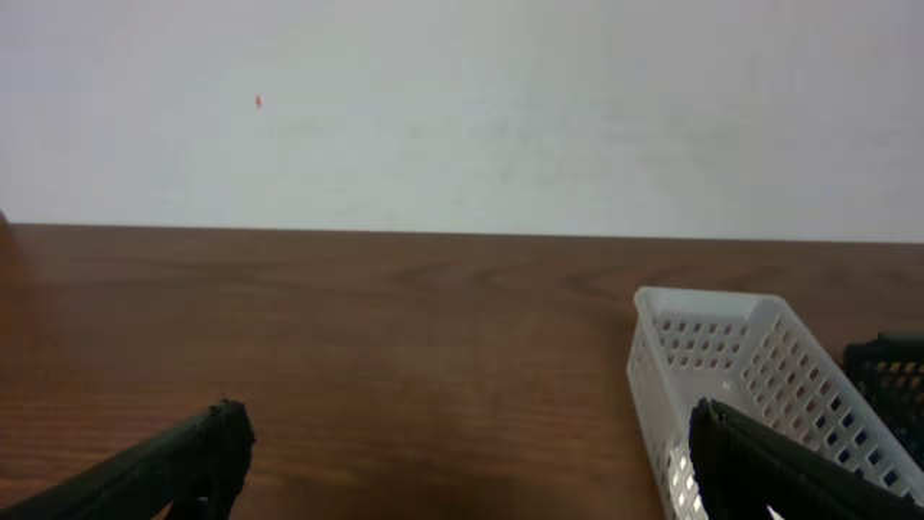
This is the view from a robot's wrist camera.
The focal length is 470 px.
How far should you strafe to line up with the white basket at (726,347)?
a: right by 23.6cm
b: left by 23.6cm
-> a
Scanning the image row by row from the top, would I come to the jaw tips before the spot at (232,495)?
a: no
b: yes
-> b
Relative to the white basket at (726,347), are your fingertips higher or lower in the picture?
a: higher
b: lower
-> b
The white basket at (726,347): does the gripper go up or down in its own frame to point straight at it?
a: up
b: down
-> b
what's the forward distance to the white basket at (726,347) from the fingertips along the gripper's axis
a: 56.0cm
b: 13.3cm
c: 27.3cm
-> c
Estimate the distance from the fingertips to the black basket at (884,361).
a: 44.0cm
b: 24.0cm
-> a
